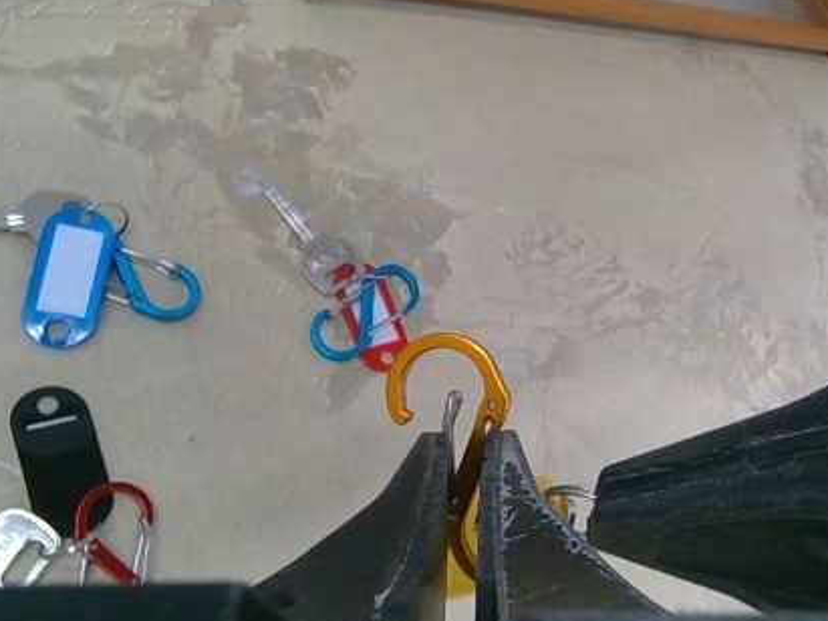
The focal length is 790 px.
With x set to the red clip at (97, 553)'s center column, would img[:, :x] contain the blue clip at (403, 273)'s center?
no
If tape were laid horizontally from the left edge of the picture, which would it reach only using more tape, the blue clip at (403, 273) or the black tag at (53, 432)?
the blue clip
